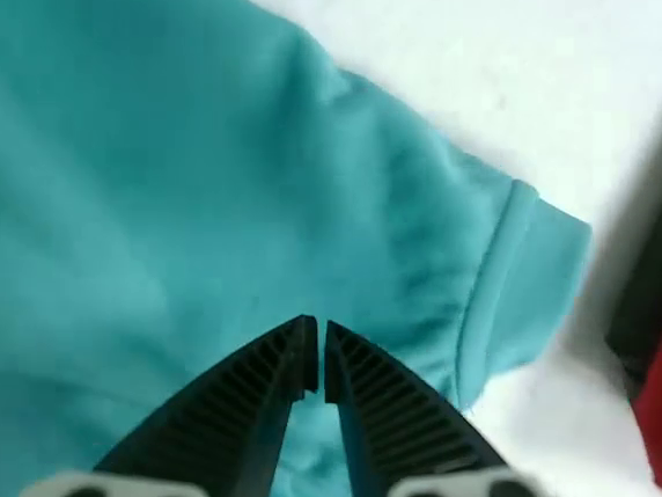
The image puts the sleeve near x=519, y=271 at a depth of 172 millimeters.
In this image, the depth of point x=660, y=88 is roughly 173 millimeters.
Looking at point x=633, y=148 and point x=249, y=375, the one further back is point x=633, y=148.
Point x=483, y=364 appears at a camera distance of 172 millimeters.
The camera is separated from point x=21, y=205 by 166 millimeters.
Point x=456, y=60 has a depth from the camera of 169 millimeters.
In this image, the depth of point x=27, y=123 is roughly 165 millimeters.
